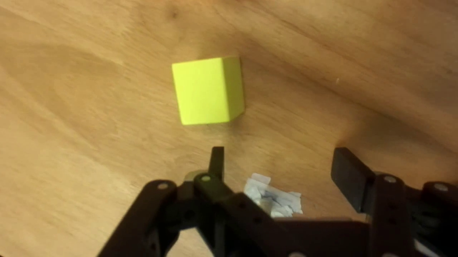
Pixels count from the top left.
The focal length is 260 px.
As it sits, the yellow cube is 3cm tall.
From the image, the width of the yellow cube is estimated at 4cm.
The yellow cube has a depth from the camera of 14cm.
